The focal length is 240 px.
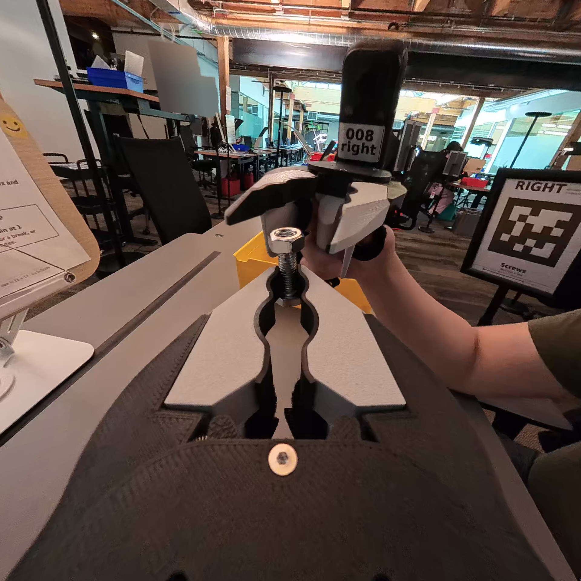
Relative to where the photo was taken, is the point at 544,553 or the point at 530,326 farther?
the point at 530,326

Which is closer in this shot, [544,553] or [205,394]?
[205,394]

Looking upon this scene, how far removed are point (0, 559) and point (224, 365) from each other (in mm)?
310

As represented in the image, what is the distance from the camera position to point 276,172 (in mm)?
180

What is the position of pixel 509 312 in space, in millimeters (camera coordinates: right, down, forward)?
(1793, 182, 1997)

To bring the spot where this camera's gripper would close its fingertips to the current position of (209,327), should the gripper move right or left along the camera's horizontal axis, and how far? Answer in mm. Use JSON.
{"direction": "left", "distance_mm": 29}

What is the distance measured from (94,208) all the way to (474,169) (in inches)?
225.63

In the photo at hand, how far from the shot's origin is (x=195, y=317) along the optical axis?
1.557ft

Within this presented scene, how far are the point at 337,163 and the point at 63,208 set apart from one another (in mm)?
356

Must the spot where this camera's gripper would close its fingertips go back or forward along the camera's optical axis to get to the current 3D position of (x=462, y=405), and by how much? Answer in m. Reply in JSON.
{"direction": "forward", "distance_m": 0.208}

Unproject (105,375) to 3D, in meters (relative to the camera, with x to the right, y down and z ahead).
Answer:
(-0.262, 0.121, 0.345)

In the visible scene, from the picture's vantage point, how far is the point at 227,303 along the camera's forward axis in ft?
0.336

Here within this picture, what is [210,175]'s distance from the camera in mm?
4679

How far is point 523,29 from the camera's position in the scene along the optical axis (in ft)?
13.412

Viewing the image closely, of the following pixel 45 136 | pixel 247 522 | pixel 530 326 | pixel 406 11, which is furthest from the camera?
pixel 406 11

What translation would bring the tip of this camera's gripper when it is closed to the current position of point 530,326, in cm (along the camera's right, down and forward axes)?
(32.1, 6.2, 17.2)

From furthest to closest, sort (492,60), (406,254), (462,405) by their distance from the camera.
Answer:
(492,60) → (406,254) → (462,405)

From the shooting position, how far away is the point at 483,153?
15.541 ft

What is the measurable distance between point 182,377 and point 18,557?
11.60 inches

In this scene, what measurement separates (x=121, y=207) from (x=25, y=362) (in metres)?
2.382

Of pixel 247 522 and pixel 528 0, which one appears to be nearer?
pixel 247 522

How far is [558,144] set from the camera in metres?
4.814

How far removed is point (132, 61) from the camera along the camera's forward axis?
1725mm

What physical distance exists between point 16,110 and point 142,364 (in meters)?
5.376

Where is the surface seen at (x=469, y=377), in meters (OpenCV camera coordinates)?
(0.255, 0.123, 0.347)

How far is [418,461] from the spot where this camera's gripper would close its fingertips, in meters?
0.116

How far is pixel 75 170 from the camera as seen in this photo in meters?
1.774
